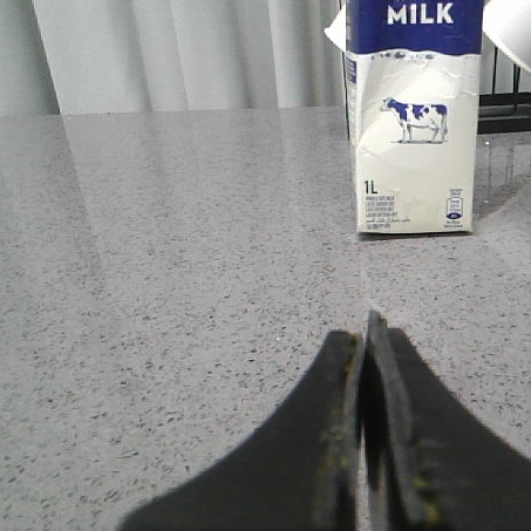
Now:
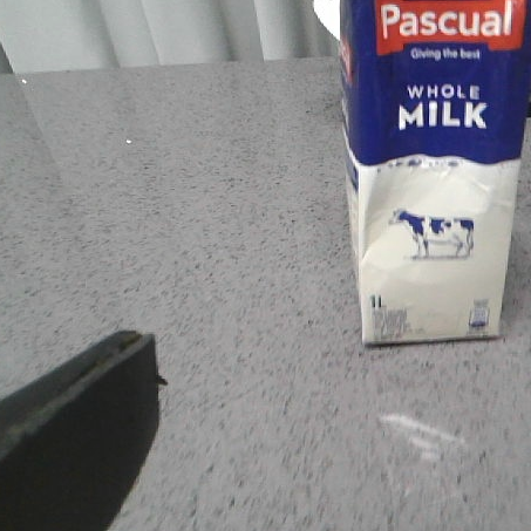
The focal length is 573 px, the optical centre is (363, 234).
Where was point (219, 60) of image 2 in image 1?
[239, 107]
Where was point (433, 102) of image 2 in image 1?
[413, 4]
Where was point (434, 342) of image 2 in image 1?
[418, 237]
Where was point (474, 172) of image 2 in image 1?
[445, 63]
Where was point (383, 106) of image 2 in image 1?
[376, 2]
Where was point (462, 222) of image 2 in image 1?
[437, 107]
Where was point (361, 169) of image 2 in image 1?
[359, 58]
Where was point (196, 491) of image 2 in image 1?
[214, 308]
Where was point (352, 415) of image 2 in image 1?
[347, 271]
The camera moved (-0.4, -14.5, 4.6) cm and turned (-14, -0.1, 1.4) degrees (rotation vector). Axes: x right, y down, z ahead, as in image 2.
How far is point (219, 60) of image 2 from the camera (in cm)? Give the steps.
Match in image 1: (239, 107)
Lens distortion: small
Without the rotation = (239, 107) rotated by (14, 0.1, -1.4) degrees = (224, -48)
Parallax in y = -48 - 60 = -108 px
Pixels from centre = -48 - 234 = -282 px
Depth = (focal length * move down - pixels from centre * move ahead) / parallax = (573 * (-14.5) - (-282) * 4.6) / (-108) = (-8308.5 - (-1297.2)) / (-108) = -7011.3 / (-108) = 64.9 cm
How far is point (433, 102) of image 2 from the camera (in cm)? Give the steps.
Match in image 1: (413, 4)
Lens distortion: small
Without the rotation = (413, 4) rotated by (14, 0.1, -1.4) degrees = (413, -182)
Parallax in y = -182 - 102 = -284 px
Pixels from centre = -182 - 234 = -416 px
Depth = (focal length * move down - pixels from centre * move ahead) / parallax = (573 * (-14.5) - (-416) * 4.6) / (-284) = (-8308.5 - (-1913.6)) / (-284) = -6394.9 / (-284) = 22.5 cm
